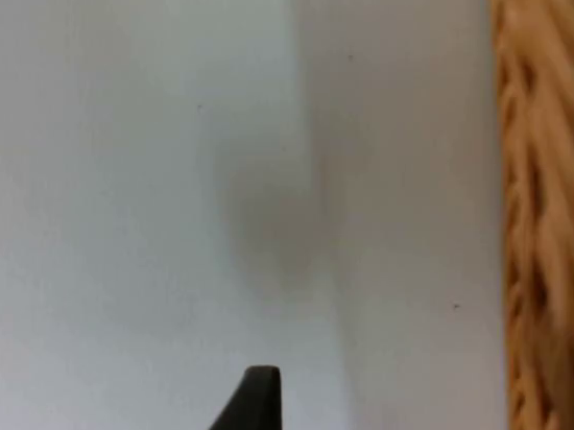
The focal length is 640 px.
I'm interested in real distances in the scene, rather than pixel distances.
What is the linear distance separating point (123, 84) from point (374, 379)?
9.3cm

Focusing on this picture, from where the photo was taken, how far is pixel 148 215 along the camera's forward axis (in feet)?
0.480

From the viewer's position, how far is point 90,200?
144mm

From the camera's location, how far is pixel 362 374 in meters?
0.162

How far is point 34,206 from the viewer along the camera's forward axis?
5.59 inches

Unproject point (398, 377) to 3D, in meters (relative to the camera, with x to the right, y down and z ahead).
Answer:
(0.029, 0.042, 0.164)

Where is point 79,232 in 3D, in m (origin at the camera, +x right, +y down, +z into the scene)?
(-0.046, 0.004, 0.144)

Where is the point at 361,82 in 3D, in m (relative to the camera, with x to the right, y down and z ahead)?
(0.017, -0.031, 0.149)

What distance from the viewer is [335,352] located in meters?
0.159

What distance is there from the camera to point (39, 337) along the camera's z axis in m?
0.147

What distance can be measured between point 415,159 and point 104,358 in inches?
3.43

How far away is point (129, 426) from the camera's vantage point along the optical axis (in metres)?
0.154

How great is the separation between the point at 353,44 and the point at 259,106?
26 millimetres

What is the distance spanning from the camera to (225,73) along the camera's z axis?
0.472 ft

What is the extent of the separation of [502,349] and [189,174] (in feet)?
0.303

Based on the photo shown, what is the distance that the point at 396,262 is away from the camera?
15.8 cm

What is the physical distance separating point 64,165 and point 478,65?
0.319ft

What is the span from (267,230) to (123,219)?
3.3cm
